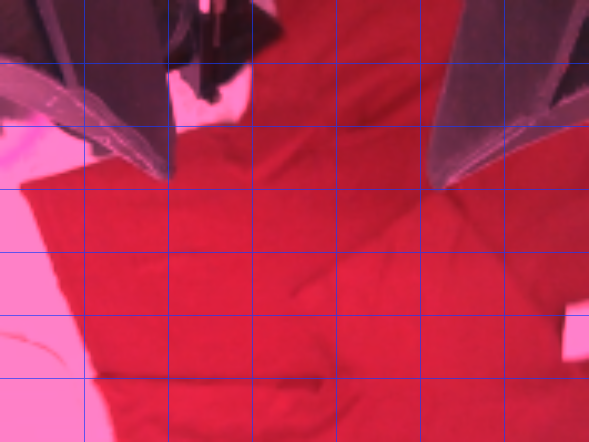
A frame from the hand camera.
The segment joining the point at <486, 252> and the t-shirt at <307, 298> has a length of 17.3 cm.
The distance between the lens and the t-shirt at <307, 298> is 48.8 cm.
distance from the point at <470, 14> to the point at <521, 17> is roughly 2.7 cm
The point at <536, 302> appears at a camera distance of 39.5 cm.
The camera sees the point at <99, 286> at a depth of 61.7 cm.
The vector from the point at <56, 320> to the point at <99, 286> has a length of 11.8 cm.
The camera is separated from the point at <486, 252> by 40.1 cm.
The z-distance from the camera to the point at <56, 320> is 67.9 cm.
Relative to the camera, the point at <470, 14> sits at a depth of 12.0 cm.
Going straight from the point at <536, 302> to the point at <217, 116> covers 31.9 cm.
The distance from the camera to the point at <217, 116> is 47.5 cm.
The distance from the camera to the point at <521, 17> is 9.5 cm.
